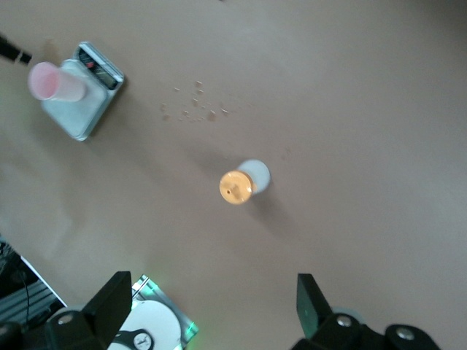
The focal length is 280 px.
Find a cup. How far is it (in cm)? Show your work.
Location: (49, 83)
Edges: (56, 100), (57, 67)
Apparent size = √((57 - 56)² + (100 - 67)²) = 33 px
True size ≈ 6.7 cm
Depth = focal length · true size / apparent size = 280 · 6.7 / 33 = 56.8 cm
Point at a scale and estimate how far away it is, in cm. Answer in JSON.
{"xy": [78, 117], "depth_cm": 67.2}
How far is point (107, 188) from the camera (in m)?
0.71
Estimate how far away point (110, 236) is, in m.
0.73
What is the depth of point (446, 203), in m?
0.51
